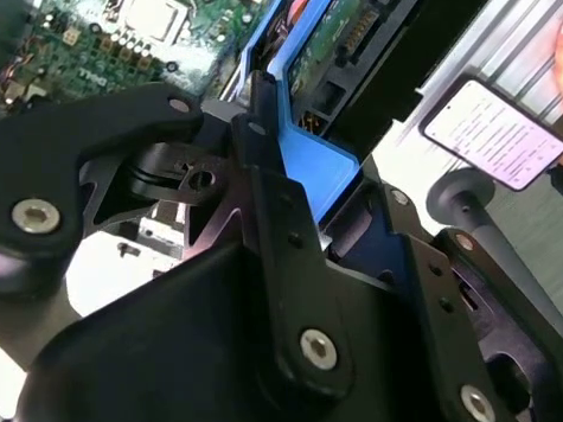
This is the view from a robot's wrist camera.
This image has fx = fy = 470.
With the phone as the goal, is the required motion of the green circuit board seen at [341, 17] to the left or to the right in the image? right
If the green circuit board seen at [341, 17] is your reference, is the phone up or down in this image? down
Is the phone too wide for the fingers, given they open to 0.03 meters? yes
